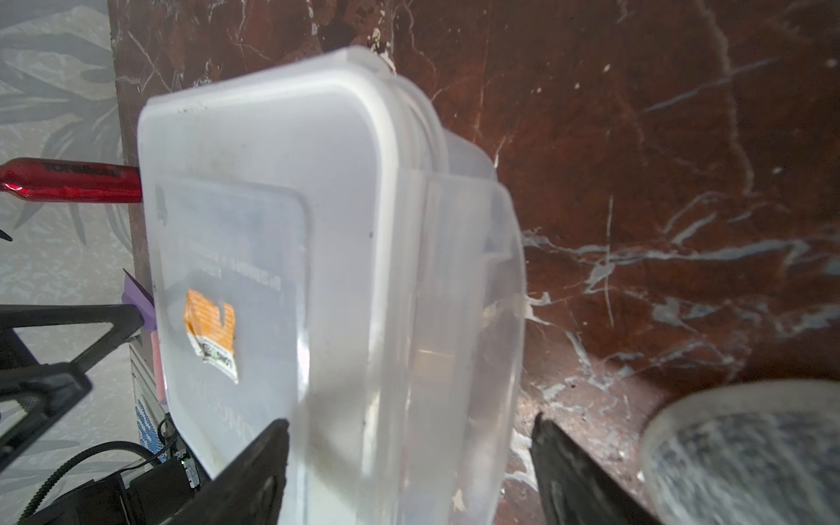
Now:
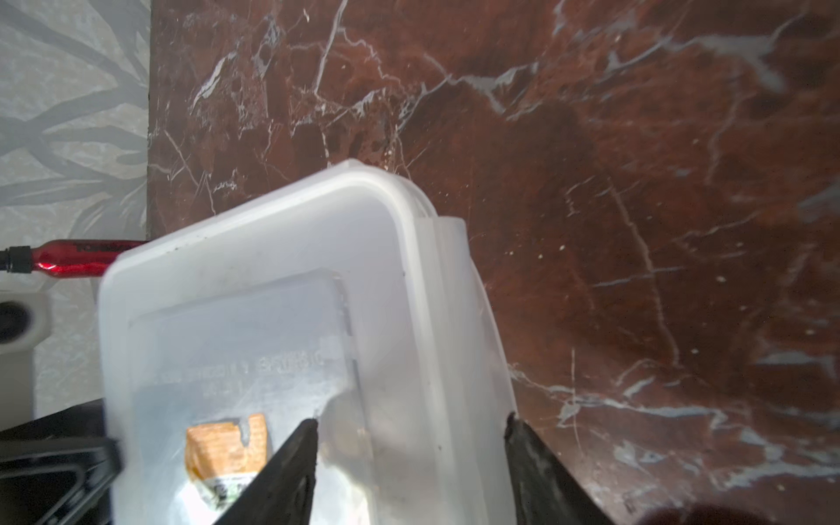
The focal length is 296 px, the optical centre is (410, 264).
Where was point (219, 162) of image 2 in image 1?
[190, 56]
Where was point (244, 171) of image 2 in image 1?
[218, 61]
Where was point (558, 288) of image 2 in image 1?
[597, 124]
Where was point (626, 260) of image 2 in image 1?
[695, 66]
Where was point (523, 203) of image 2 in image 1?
[557, 19]
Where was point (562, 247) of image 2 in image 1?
[607, 67]
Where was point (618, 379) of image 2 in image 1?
[667, 224]
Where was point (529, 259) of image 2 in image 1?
[562, 94]
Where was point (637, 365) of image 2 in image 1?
[694, 202]
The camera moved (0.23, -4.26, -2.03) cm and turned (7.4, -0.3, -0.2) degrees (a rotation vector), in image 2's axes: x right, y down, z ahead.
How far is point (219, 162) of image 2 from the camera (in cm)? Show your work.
In image 1: (190, 56)
Lens distortion: small, but non-square pixels can throw off triangulation
Depth ≈ 31.8 cm
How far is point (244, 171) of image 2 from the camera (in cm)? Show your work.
In image 1: (218, 61)
Lens distortion: small, but non-square pixels can throw off triangulation
Depth ≈ 28.7 cm
